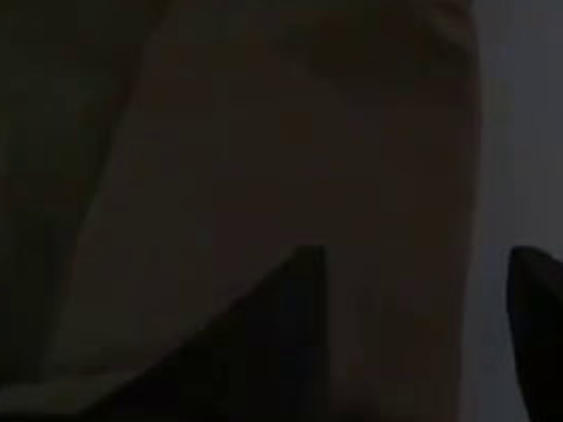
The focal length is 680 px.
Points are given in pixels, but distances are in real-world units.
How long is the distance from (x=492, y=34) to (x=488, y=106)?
31 mm

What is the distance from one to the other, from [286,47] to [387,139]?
1.98 inches

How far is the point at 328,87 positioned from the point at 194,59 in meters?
0.051

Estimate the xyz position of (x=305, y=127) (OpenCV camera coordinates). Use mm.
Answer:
(9, -31, 247)

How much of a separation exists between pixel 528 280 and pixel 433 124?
15.7 centimetres

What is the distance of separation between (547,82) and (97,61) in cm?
18.2

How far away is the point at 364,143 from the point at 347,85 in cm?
2.3

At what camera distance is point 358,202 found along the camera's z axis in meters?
0.243

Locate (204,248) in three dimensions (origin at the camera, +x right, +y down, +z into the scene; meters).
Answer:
(-0.026, 0.013, 0.245)

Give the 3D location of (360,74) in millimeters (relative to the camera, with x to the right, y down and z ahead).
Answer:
(29, -50, 245)

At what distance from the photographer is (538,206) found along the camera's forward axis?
0.888ft

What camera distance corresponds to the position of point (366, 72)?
24.5 centimetres

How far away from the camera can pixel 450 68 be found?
0.791 ft

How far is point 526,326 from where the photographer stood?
3.67 inches

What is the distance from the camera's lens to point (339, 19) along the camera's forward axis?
24.4 cm

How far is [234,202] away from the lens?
0.807 feet

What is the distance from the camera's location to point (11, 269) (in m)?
0.269

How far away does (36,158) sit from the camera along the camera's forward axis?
269 mm
